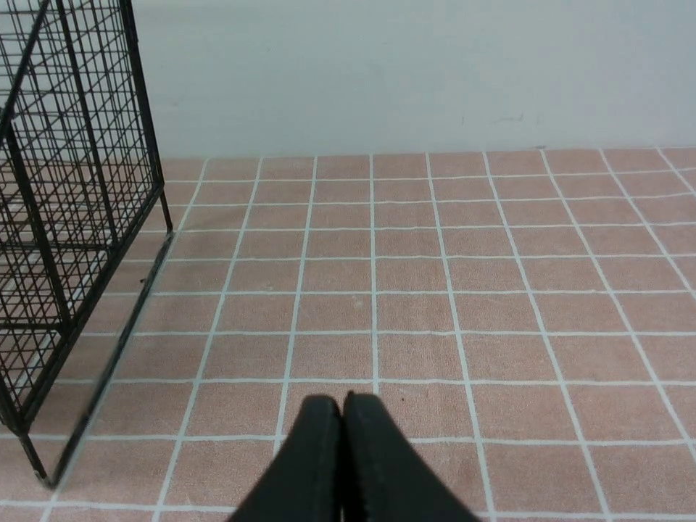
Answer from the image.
Operator: Work out how far point (444, 175) is from the camera's viewpoint. Report lengths in centimeters.
Robot: 56.2 centimetres
Operator: Work out how far point (47, 383) is from the camera's viewpoint. Report lengths in centimeters.
Robot: 30.8 centimetres
Operator: Work out how far point (628, 155) is from the camera's viewpoint. Report lengths in centimeters.
Robot: 57.2 centimetres
Operator: Work out how far point (491, 150) is from the camera's viewpoint. Report lengths in centimeters.
Robot: 59.9 centimetres
Operator: Work out how far point (184, 249) is from the camera's viewpoint. Report lengths in centimeters.
Robot: 48.8 centimetres
